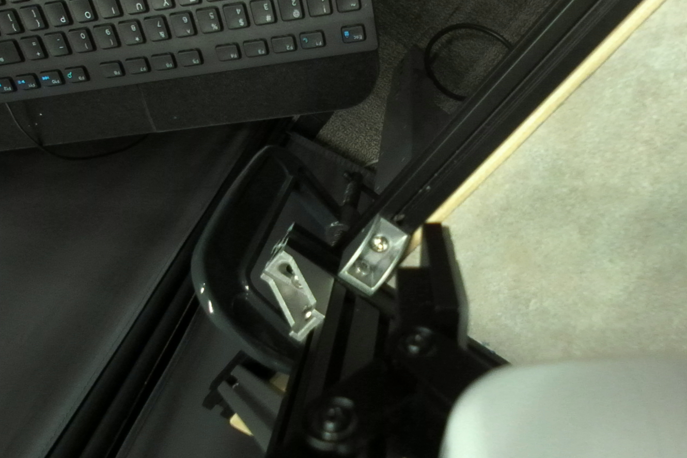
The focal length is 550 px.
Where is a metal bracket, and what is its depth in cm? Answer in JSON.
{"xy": [376, 249], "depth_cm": 26.3}
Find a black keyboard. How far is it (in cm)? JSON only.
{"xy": [14, 24], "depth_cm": 38.7}
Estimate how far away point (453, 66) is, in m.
1.08
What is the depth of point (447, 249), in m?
0.13
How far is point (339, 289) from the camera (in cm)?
25.2
